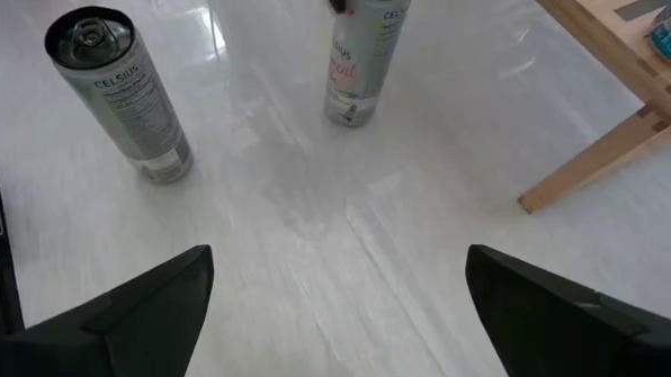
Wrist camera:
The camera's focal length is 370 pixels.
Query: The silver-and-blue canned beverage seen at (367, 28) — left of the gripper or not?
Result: no
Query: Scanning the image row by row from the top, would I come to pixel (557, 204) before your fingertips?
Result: yes
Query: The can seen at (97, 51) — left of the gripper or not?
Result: yes
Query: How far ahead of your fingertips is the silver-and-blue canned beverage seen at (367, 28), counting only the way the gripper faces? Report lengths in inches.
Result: 8.4 in
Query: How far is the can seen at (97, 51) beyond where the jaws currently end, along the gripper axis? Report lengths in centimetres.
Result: 14.8 cm
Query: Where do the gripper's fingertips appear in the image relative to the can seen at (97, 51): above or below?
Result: below
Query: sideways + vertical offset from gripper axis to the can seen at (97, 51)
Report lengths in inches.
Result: left: 5.7 in and up: 2.5 in
